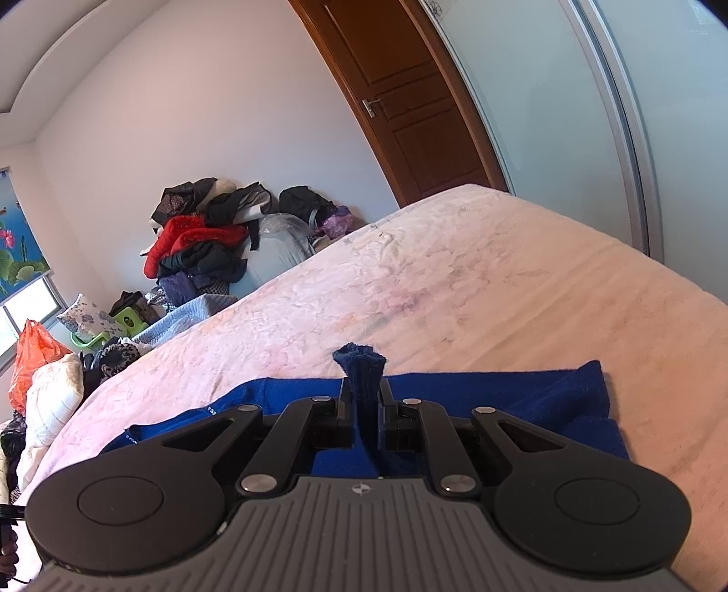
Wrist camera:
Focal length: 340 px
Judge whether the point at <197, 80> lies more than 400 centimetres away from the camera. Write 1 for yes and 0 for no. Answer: 0
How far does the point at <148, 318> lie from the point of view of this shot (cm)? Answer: About 244 centimetres.
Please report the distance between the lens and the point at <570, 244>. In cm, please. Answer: About 32 centimetres.
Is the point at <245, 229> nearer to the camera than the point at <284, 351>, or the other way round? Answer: The point at <284, 351>.
